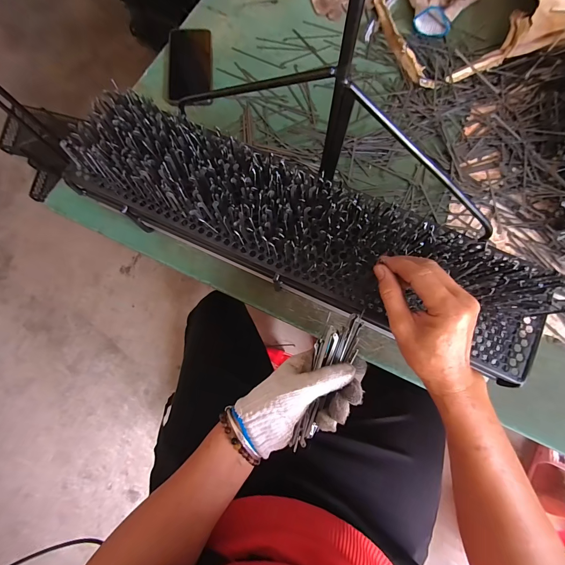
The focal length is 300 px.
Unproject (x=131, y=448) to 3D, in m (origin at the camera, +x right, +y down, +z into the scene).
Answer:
(-0.467, 0.516, 0.932)

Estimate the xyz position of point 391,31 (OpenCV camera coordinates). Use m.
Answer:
(0.203, -0.464, 0.556)

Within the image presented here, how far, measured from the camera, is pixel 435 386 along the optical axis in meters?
0.260

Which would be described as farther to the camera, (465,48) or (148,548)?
(465,48)

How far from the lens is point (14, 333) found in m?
1.035

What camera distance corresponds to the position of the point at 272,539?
310 millimetres

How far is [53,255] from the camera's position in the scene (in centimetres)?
113.0

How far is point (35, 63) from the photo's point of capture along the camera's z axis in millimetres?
1372

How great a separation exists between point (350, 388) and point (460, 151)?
45.7 centimetres

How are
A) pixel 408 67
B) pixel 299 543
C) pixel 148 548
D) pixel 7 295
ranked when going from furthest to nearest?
pixel 7 295 > pixel 408 67 > pixel 299 543 > pixel 148 548

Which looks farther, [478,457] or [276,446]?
[276,446]

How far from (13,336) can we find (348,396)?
1.223m

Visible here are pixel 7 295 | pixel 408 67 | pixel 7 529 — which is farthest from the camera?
pixel 7 295

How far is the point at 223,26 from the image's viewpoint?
58.6 centimetres

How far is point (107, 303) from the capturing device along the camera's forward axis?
41.64 inches

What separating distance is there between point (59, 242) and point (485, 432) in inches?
54.12

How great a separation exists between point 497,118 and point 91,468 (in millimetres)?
1355

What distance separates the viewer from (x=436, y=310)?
238 mm

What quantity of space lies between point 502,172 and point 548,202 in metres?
0.087

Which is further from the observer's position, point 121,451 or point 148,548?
point 121,451

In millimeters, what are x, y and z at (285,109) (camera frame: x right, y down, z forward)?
(6, -306, 534)

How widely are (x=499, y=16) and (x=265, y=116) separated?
517 millimetres

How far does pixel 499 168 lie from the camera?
0.494 meters
